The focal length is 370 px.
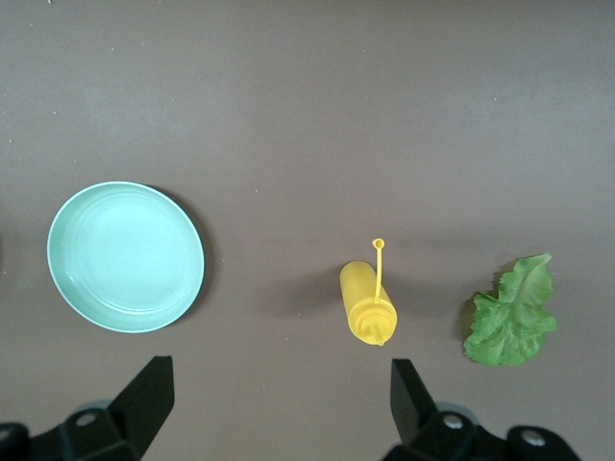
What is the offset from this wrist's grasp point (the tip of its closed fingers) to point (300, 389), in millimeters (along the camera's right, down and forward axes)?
(-3, 166, 368)

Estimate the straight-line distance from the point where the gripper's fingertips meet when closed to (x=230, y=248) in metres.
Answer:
0.343

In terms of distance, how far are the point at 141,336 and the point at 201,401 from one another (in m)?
0.128

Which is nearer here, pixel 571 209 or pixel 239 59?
pixel 239 59

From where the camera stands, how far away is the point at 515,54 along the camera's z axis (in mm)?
445

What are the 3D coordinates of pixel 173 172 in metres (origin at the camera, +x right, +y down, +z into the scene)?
(-0.174, -0.076, 0.472)

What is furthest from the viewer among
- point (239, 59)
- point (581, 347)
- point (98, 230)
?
point (581, 347)

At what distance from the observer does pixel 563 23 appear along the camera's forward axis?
17.26 inches

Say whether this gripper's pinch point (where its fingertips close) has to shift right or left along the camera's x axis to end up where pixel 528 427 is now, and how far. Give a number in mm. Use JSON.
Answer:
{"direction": "right", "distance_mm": 70}

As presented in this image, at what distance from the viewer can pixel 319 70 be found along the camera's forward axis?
44.8 cm

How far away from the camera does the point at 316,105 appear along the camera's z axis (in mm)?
456

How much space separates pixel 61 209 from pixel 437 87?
48.6 cm

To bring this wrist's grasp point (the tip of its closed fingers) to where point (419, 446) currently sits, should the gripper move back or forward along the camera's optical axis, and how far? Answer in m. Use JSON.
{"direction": "back", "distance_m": 0.071}

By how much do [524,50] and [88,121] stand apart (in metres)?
0.541

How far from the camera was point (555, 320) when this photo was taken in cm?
51.3

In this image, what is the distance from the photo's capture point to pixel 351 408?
1.764 feet

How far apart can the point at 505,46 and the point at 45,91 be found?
563mm

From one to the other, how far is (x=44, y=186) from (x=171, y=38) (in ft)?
0.821

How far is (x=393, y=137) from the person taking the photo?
463 millimetres

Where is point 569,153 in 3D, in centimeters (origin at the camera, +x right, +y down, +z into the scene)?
(32.9, -10.0, 46.7)

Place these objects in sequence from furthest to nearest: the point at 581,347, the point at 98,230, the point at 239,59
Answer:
the point at 581,347 > the point at 98,230 > the point at 239,59

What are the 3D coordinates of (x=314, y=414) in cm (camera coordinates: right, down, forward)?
(0.7, 26.6, 53.9)

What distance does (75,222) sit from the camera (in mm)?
473

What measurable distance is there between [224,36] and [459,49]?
28.2cm

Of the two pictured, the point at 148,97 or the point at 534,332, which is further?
the point at 534,332

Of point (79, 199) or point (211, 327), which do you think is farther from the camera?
point (211, 327)

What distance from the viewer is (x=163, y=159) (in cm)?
46.9
